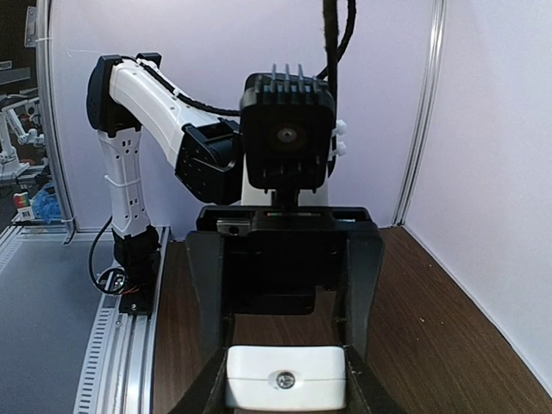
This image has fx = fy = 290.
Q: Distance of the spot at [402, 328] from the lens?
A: Approximately 0.519 meters.
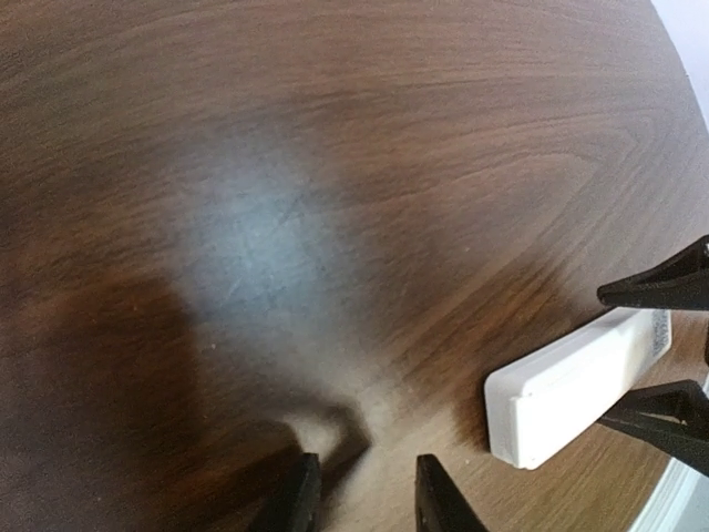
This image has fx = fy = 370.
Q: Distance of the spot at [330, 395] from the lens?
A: Approximately 0.103 meters.
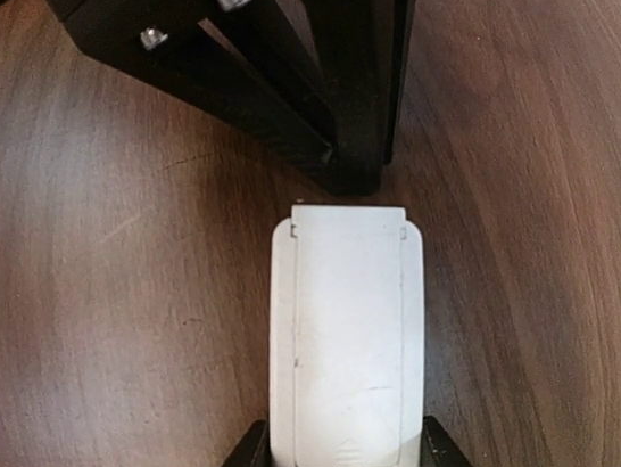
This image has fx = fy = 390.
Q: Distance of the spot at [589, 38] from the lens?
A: Approximately 0.136 meters.
